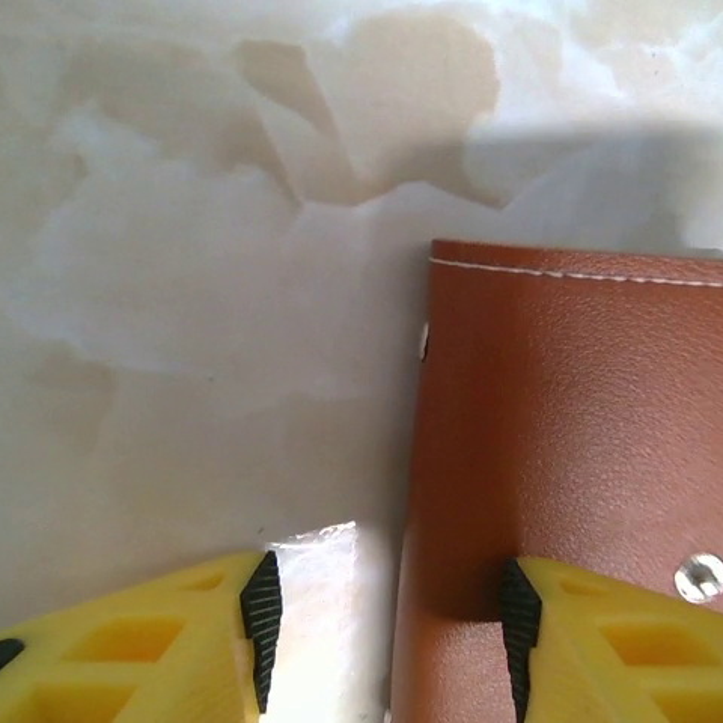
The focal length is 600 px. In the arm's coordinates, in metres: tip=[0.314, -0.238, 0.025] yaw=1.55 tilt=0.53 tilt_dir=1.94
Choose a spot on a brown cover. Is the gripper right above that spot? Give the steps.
Brown cover: pixel (639, 407)
Going straight down, the gripper lands at: (381, 569)
Gap right in the image ≈ 0.034 m
Gap up in the image ≈ 0.028 m
Image right, in the arm's axes = (cos(yaw), sin(yaw)) = (cos(1.55), sin(1.55)) = (0.021, 1.000)
Image up, in the arm's axes = (-sin(yaw), cos(yaw)) = (-1.000, 0.021)
Move = gap right * image right + gap up * image up = 0.034 * (0.021, 1.000) + 0.028 * (-1.000, 0.021) = (-0.027, 0.035) m
Target = tip + move = (0.314, -0.238) + (-0.027, 0.035) = (0.287, -0.203) m
Distance to move = sqrt((-0.027)^2 + 0.035^2) = 0.044 m
Lined up (within 0.02 m)? 0.044 >= 0.02, so no
